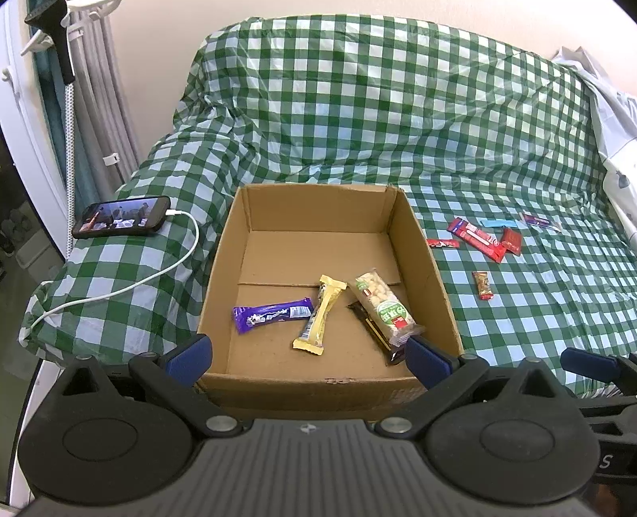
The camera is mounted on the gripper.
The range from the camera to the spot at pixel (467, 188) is 72.0 centimeters.
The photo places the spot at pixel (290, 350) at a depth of 38.3 centimeters.
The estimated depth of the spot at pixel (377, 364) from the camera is 37.0 centimeters.
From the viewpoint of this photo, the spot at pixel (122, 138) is 80.9 centimeters away.
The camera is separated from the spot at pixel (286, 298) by 44.6 centimeters.
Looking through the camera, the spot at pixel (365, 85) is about 64.0 centimeters away.
